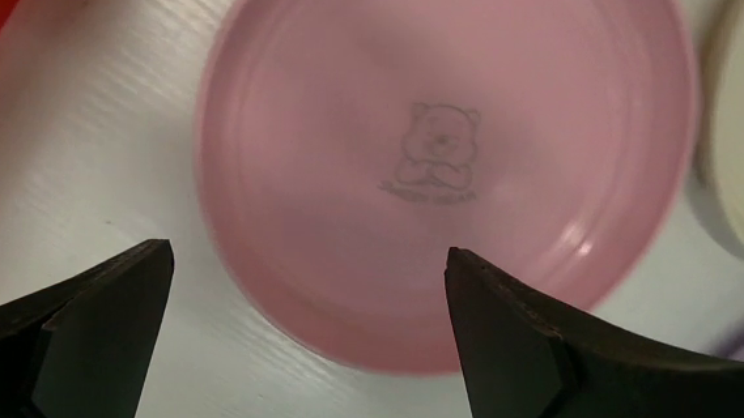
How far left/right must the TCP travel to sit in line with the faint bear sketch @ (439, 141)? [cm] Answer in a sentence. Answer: The left/right gap between the gripper fingers and the faint bear sketch @ (439, 141) measures 5.5 cm to the right.
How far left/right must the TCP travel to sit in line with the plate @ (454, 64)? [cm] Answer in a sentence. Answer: The left/right gap between the gripper fingers and the plate @ (454, 64) measures 5.9 cm to the right.
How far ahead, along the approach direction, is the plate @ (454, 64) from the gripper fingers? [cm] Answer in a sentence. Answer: Moving straight along its axis, the tool tip reaches the level of the plate @ (454, 64) after 9.7 cm.
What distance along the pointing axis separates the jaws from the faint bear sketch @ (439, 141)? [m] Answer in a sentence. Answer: In the pointing direction, the distance still to close between the jaws and the faint bear sketch @ (439, 141) is 0.079 m.
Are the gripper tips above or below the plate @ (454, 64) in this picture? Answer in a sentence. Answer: In the picture, the gripper tips are below the plate @ (454, 64).
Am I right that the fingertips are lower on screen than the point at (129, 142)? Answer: Yes.
